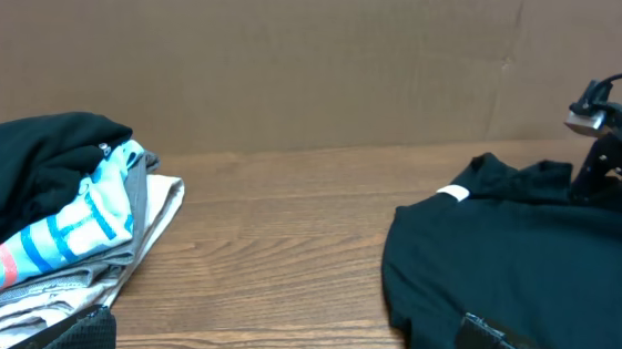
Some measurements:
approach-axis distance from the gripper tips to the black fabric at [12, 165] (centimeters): 22.7
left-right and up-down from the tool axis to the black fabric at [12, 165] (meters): left: 0.246, down: 0.041
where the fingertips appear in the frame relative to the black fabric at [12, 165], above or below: below
